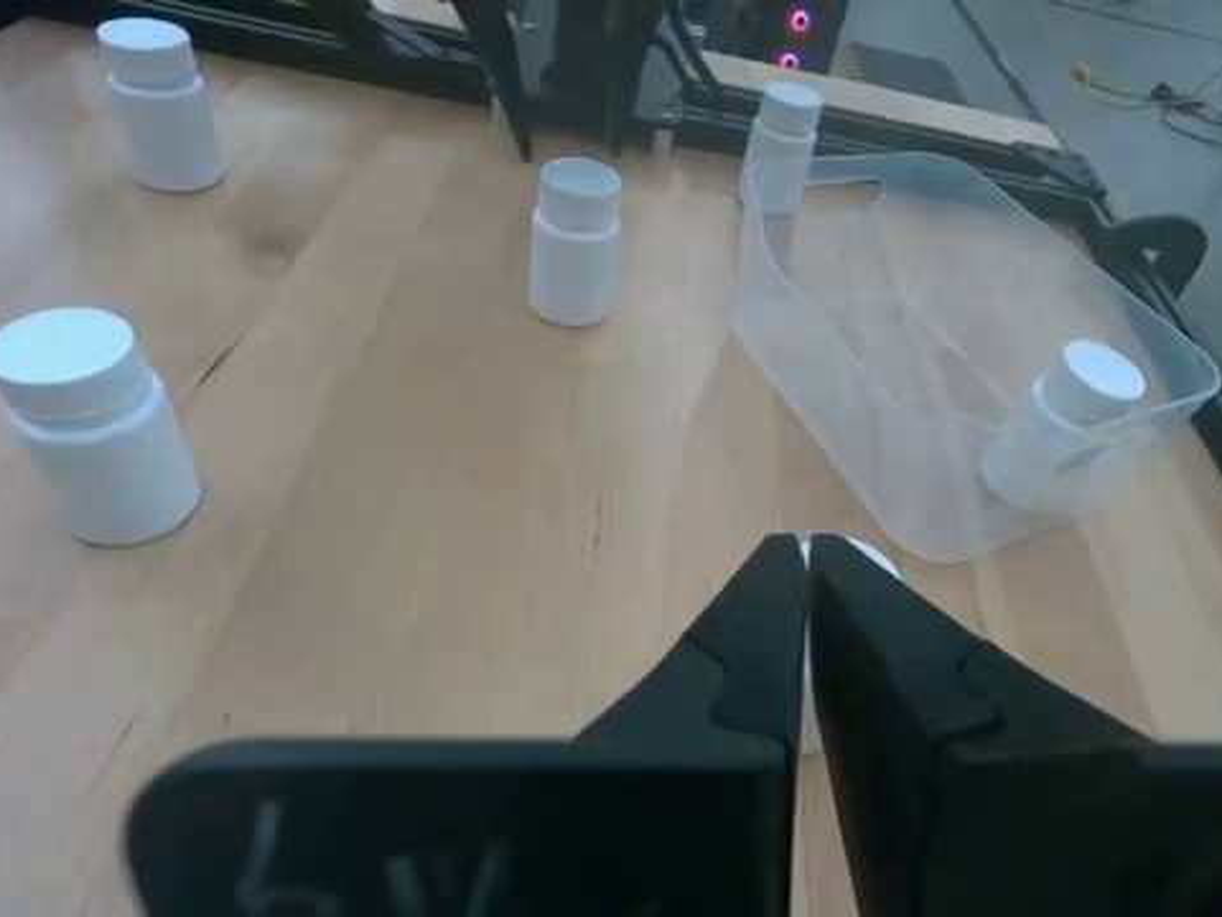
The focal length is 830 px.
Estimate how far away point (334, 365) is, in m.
0.347
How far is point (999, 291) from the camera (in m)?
0.452
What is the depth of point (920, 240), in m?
0.505
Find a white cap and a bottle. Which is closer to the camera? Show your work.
White cap: pixel (148, 59), depth: about 36.8 cm
Bottle: pixel (80, 385), depth: about 22.9 cm
Compare the depths: 22.9 < 36.8
Answer: bottle
